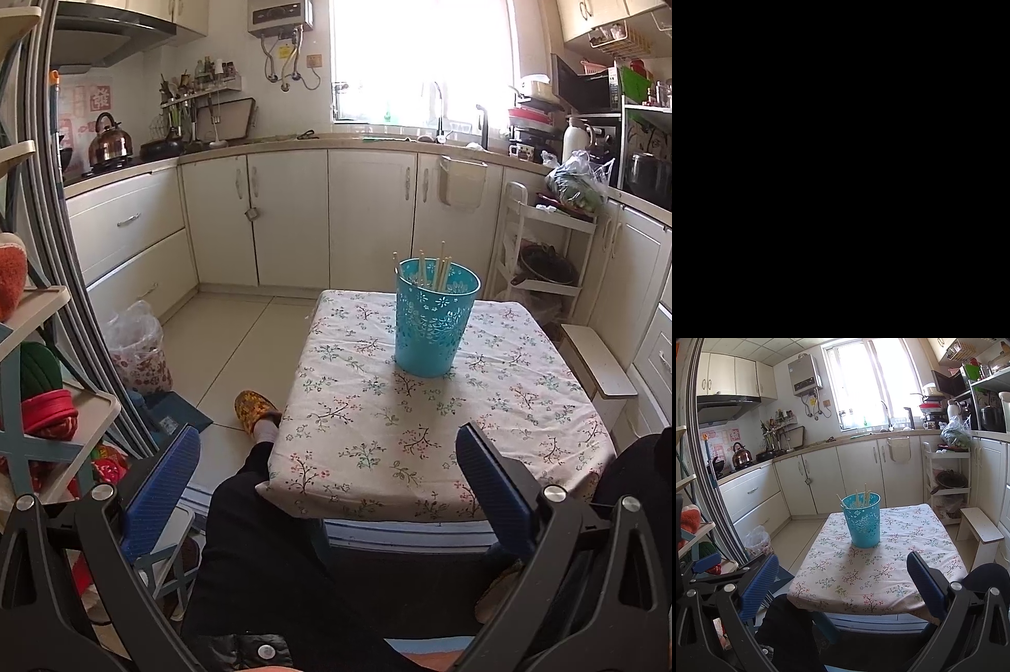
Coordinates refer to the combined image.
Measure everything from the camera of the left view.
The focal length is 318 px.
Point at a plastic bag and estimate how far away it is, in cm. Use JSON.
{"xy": [140, 347], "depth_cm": 88.8}
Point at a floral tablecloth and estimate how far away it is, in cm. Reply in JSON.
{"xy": [432, 445], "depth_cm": 37.8}
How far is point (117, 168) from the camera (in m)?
1.06
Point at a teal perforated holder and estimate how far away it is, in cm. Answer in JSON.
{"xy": [436, 321], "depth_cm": 42.3}
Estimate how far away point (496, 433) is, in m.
0.38
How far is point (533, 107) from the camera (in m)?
1.02
